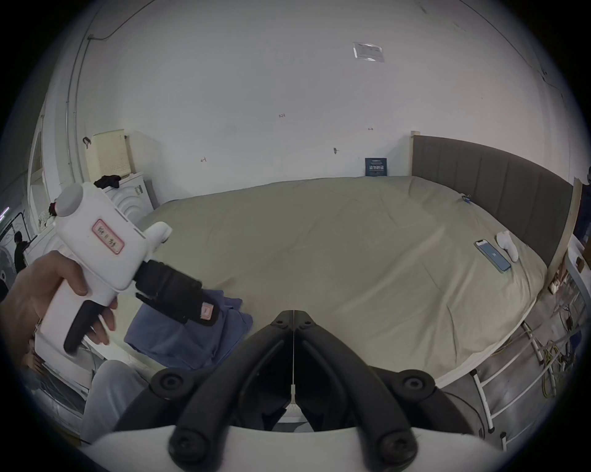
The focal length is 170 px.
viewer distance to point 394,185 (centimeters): 81.1
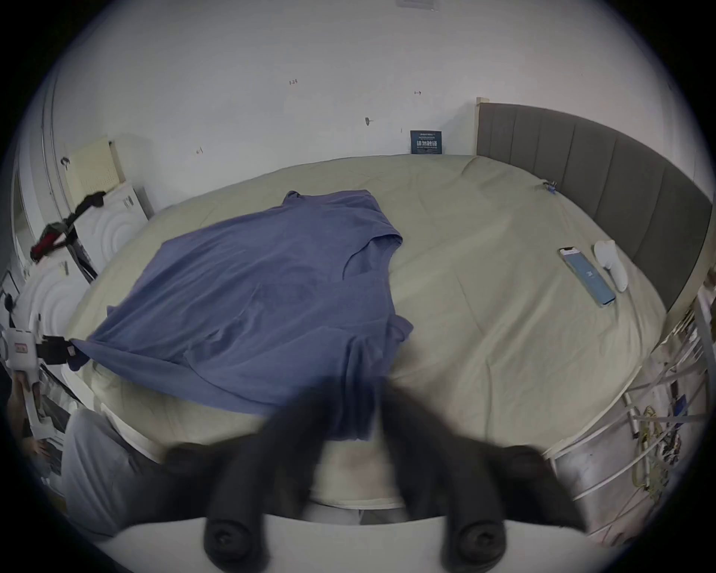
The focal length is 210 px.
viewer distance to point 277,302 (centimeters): 25.8
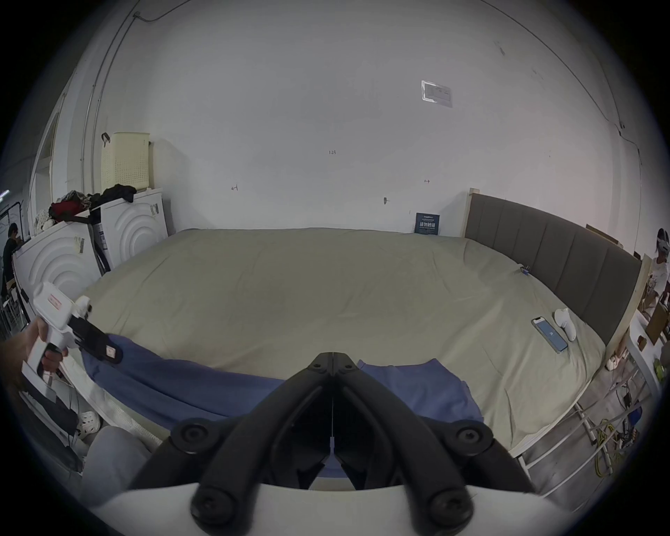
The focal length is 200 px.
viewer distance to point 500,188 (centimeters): 107.2
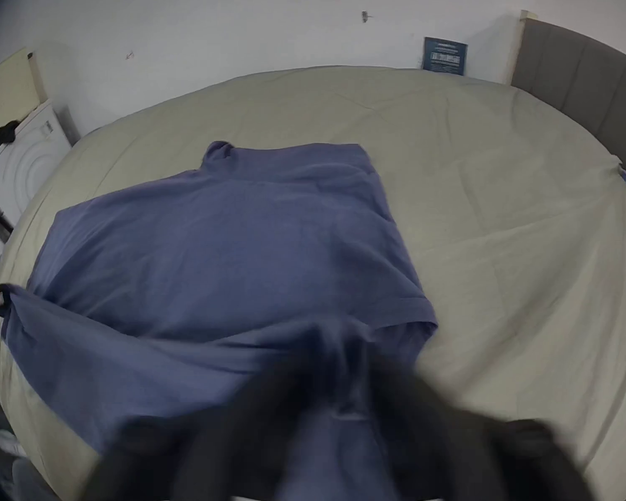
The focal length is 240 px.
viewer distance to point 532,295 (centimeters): 14.3
